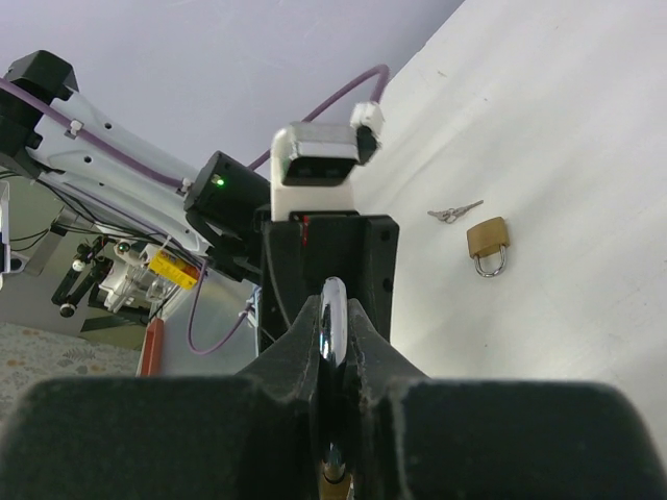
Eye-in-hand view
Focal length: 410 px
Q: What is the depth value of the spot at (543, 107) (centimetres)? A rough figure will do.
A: 43 cm.
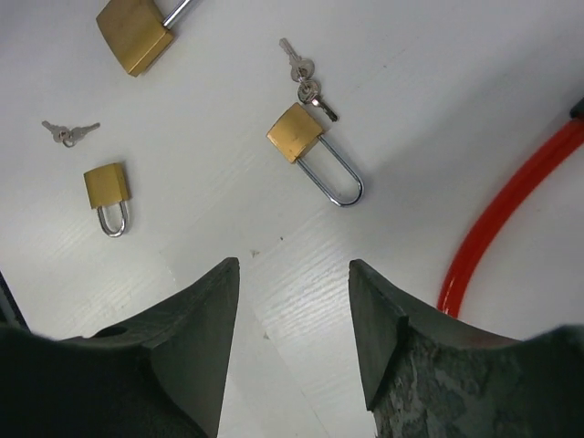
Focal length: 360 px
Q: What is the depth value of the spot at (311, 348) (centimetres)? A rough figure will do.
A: 25 cm.
